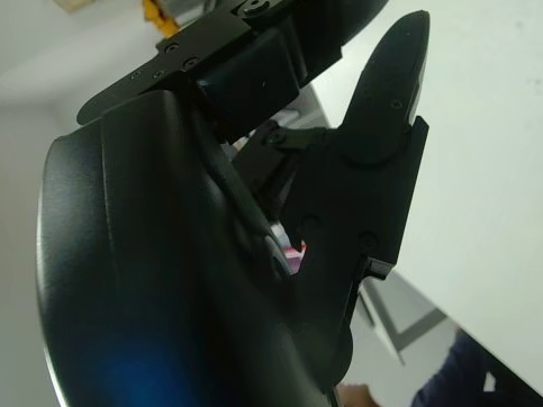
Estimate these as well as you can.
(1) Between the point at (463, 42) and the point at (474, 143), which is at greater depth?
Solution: The point at (474, 143)
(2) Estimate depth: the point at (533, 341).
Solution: 42.4 cm
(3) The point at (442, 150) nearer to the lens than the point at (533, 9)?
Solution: No
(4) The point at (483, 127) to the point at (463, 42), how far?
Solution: 8.0 cm
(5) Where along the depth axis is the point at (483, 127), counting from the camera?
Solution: 28.3 cm
